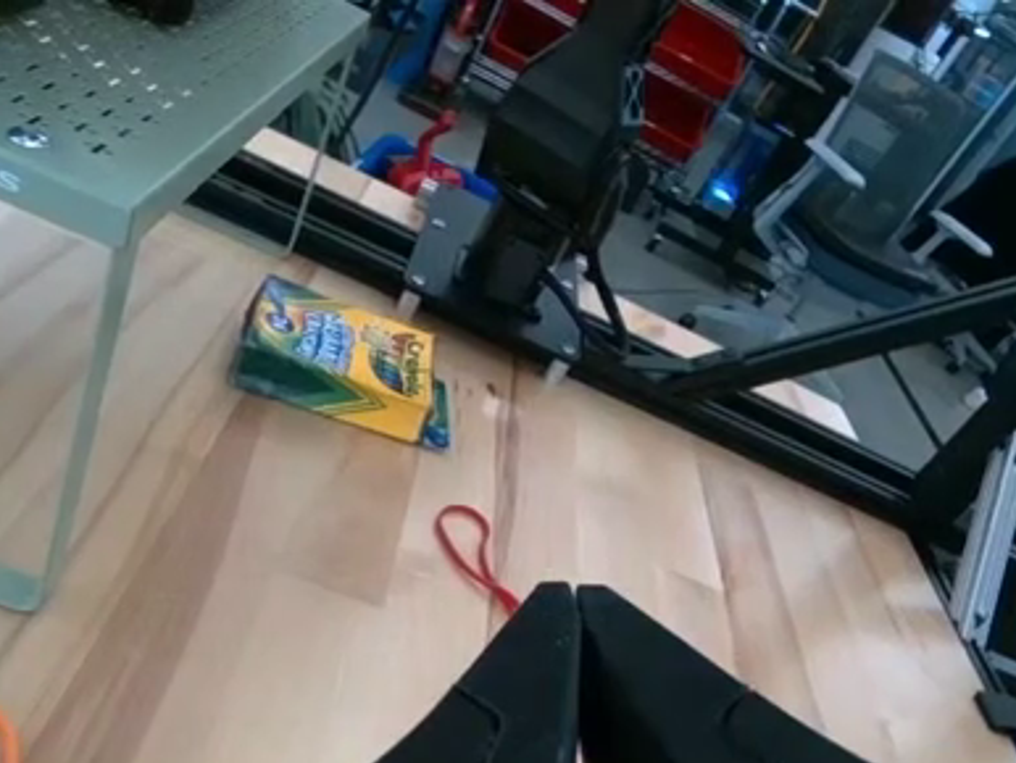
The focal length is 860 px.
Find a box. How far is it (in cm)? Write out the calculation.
Position in the image: (338, 359)
Edge pixels: (242, 327), (432, 390)
Size in pixels = √((432 − 242)² + (390 − 327)²) = 200 px
True size ≈ 10.0 cm
Distance from the camera = focal length × true size ÷ size in pixels = 860 × 10.0 ÷ 200 = 43.0 cm
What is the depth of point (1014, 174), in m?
3.180
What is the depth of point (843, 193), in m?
3.017
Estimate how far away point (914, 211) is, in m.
3.234
